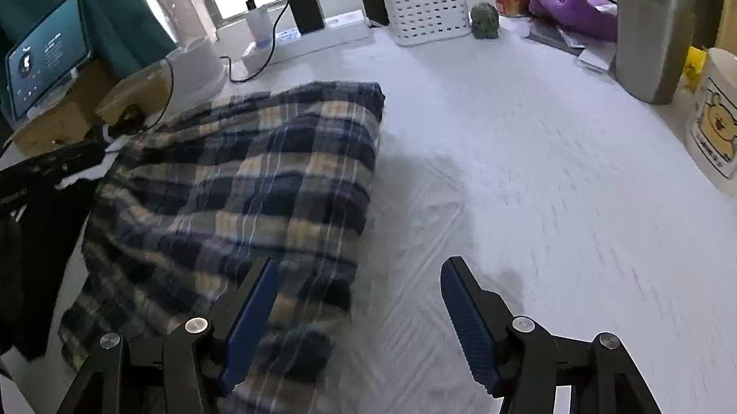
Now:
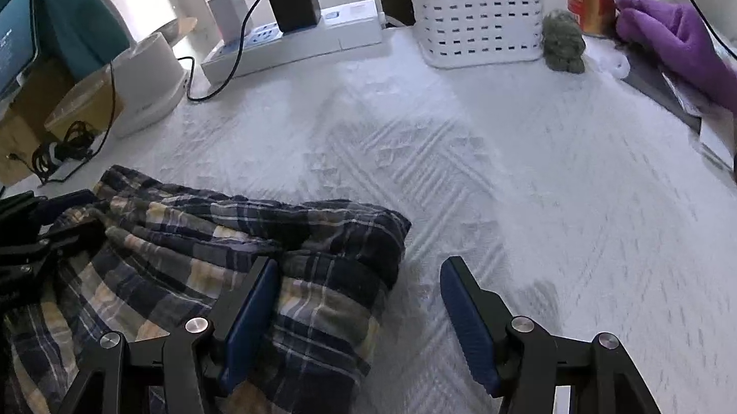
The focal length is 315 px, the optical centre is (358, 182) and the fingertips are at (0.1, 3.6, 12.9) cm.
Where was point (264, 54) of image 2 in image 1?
[289, 48]
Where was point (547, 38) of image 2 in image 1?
[473, 20]
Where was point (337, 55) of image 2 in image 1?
[340, 46]
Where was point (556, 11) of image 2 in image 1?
[480, 3]
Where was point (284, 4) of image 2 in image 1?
[302, 15]
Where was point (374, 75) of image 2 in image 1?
[366, 54]
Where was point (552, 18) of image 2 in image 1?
[476, 7]
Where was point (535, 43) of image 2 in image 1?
[464, 24]
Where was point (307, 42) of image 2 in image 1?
[319, 39]
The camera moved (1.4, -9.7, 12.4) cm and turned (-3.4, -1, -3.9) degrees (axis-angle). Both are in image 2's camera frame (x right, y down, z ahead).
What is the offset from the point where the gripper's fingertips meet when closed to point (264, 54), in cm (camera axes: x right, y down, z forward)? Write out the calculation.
Match in image 1: (289, 48)
Lens distortion: significant, but it mostly cancels in the depth
Without the rotation = (289, 48) rotated by (3.4, 1, 3.9) degrees = (303, 21)
Disparity in x = 303 - 264 = 39 px
Pixels from centre = 303 - 358 = -55 px
Depth = (focal length * move right - pixels from centre * move ahead) / disparity = (315 * 1.4 - (-55) * 12.4) / 39 = (441 - (-682)) / 39 = 1123 / 39 = 28.8 cm
Right of the camera ≈ -9.5 cm
Down from the camera ≈ -12.9 cm
From the fingertips = (right, down, depth) - fingertips = (-9.5, -12.9, 28.8) - (0.1, 3.6, 12.9) = (-9.6, -16.5, 15.9) cm
Is that point where the fingertips would close? no
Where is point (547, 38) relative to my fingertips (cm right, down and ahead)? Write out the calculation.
Match in image 1: (473, 20)
Lens distortion: too large to triangulate
Depth ≈ 18.9 cm
Right of the camera ≈ 14.3 cm
Down from the camera ≈ -11.0 cm
From the fingertips = (right, down, depth) - fingertips = (14.3, -11.0, 18.9) - (0.1, 3.6, 12.9) = (14.2, -14.6, 6.0) cm
Is that point where the fingertips would close? no
